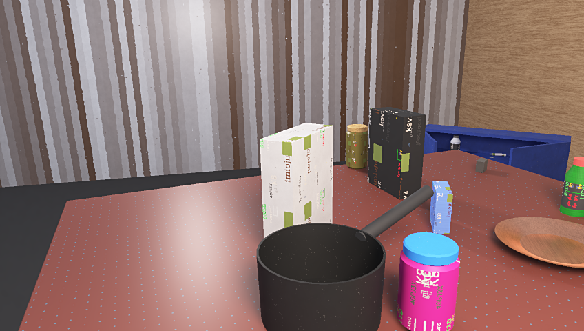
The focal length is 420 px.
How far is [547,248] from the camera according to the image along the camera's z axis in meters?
0.735

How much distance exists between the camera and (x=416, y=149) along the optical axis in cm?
96.9

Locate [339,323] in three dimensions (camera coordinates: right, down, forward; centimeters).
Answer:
(5.5, 18.6, 49.3)

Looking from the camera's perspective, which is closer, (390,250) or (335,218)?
(390,250)

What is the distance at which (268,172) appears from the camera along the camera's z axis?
0.692 meters

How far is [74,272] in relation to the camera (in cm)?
69.5

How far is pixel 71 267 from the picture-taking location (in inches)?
27.99

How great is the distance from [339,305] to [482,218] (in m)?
0.520

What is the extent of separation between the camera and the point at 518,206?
934 millimetres

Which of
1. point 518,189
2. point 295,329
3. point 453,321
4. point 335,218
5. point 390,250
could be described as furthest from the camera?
point 518,189

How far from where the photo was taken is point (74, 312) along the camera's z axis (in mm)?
590

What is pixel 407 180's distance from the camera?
98.2 cm

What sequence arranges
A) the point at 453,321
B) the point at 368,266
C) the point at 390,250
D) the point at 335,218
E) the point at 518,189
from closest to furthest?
the point at 453,321, the point at 368,266, the point at 390,250, the point at 335,218, the point at 518,189

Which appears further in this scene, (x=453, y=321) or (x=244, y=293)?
(x=244, y=293)

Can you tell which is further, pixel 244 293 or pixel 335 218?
pixel 335 218

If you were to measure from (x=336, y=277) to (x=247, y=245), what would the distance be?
0.657 feet

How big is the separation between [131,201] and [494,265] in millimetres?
797

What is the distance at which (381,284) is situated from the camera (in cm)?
52.4

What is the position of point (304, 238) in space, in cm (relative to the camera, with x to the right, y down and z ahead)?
(1.8, 11.2, 63.8)

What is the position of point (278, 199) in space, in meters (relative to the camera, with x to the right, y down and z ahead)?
(-0.022, 0.057, 0.695)

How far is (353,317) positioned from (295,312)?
69 mm

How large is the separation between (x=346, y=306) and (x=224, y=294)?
0.217 metres

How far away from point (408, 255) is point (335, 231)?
0.458 ft
